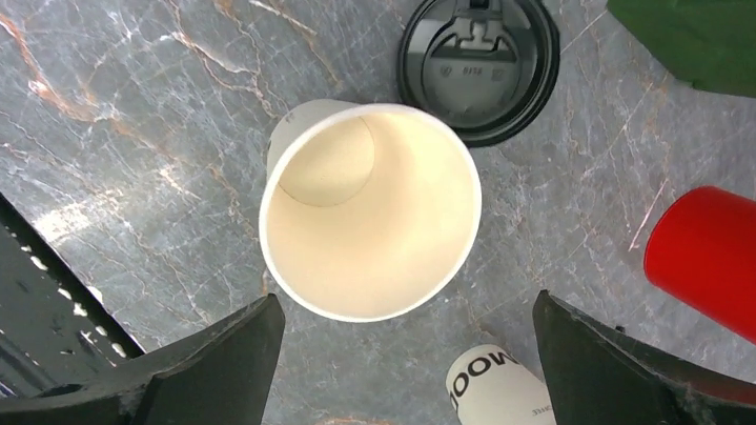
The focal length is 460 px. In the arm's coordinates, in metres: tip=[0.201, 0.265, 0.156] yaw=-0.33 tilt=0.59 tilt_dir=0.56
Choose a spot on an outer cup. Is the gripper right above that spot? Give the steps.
Outer cup: pixel (753, 263)
Going straight down, the gripper lands at: (317, 187)
Offset right in the image: about 0.301 m
Offset up in the image: about -0.070 m
Image right, in the arm's axes = (cos(yaw), sin(yaw)) = (cos(-0.33), sin(-0.33)) = (0.946, -0.324)
Image up, in the arm's axes = (-sin(yaw), cos(yaw)) = (0.324, 0.946)
Move = offset right * image right + offset up * image up = 0.301 * (0.946, -0.324) + (-0.070) * (0.324, 0.946) = (0.262, -0.164) m
Target = tip + move = (0.201, 0.265) + (0.262, -0.164) = (0.463, 0.101) m
Distance to move = sqrt(0.262^2 + (-0.164)^2) = 0.309 m
Lined up (within 0.02 m)? 0.309 >= 0.02, so no
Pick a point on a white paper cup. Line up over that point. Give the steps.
White paper cup: pixel (372, 207)
Going straight down, the gripper lands at: (317, 187)
Offset right in the image: about 0.026 m
Offset up in the image: about -0.007 m
Image right, in the arm's axes = (cos(yaw), sin(yaw)) = (cos(-0.33), sin(-0.33)) = (0.946, -0.324)
Image up, in the arm's axes = (-sin(yaw), cos(yaw)) = (0.324, 0.946)
Move = offset right * image right + offset up * image up = 0.026 * (0.946, -0.324) + (-0.007) * (0.324, 0.946) = (0.022, -0.015) m
Target = tip + move = (0.201, 0.265) + (0.022, -0.015) = (0.223, 0.250) m
Distance to move = sqrt(0.022^2 + (-0.015)^2) = 0.027 m
Lined up before moving (within 0.02 m)? 0.027 >= 0.02, so no
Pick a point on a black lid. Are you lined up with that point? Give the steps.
Black lid: pixel (477, 65)
Going straight down, the gripper lands at: (317, 187)
Offset right in the image: about 0.105 m
Offset up in the image: about 0.064 m
Image right, in the arm's axes = (cos(yaw), sin(yaw)) = (cos(-0.33), sin(-0.33)) = (0.946, -0.324)
Image up, in the arm's axes = (-sin(yaw), cos(yaw)) = (0.324, 0.946)
Move = offset right * image right + offset up * image up = 0.105 * (0.946, -0.324) + 0.064 * (0.324, 0.946) = (0.120, 0.027) m
Target = tip + move = (0.201, 0.265) + (0.120, 0.027) = (0.321, 0.292) m
Distance to move = sqrt(0.120^2 + 0.027^2) = 0.123 m
Lined up (within 0.02 m)? 0.123 >= 0.02, so no
